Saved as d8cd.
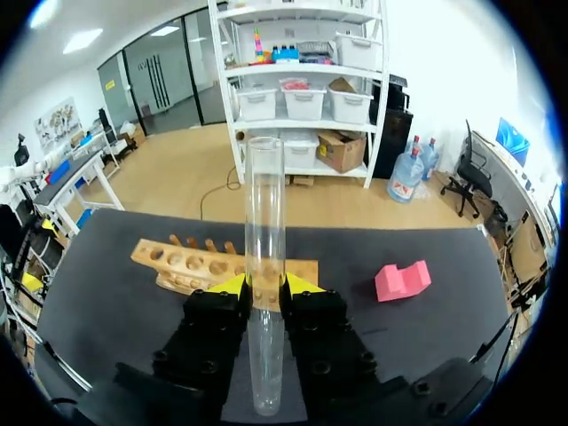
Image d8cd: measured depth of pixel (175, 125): 3.15 m
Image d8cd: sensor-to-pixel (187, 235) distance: 0.33 m
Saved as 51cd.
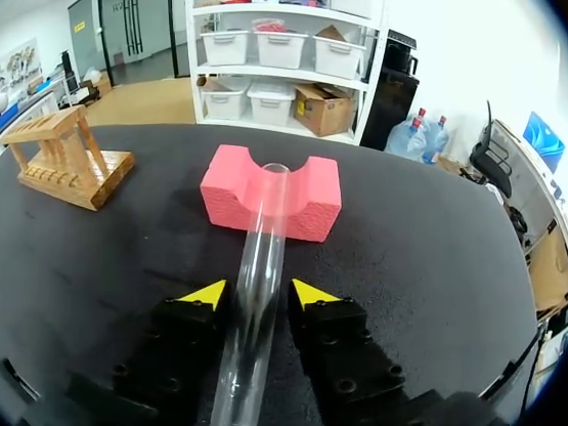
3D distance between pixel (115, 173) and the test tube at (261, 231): 0.15 m
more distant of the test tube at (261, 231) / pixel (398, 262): pixel (398, 262)
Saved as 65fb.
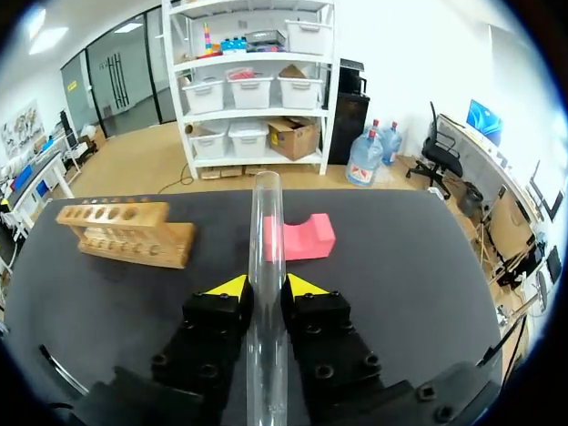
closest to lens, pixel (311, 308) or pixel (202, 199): pixel (311, 308)
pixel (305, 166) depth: 1.73 m
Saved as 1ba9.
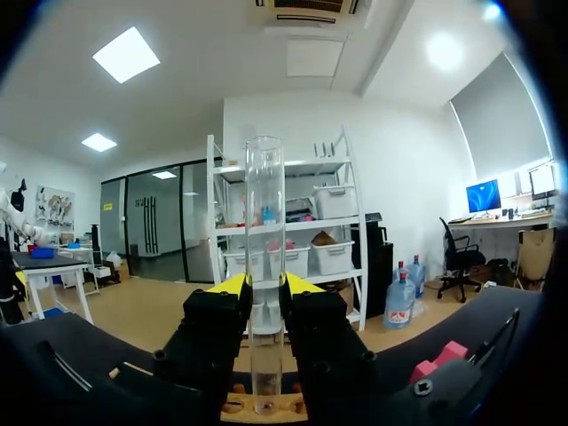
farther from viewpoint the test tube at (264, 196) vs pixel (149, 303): pixel (149, 303)
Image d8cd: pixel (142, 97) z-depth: 2.67 m
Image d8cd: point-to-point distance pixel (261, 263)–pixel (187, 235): 0.28 m
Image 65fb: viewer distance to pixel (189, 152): 1.39 m
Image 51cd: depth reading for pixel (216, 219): 0.14 m
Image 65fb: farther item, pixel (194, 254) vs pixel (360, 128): pixel (360, 128)
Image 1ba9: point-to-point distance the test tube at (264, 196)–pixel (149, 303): 2.82 m
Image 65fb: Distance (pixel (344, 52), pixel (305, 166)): 1.20 m
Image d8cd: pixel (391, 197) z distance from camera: 1.43 m
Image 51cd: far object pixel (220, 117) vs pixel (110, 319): pixel (220, 117)
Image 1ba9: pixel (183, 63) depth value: 1.33 m
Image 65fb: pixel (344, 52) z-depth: 1.22 m
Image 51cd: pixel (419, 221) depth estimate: 0.17 m
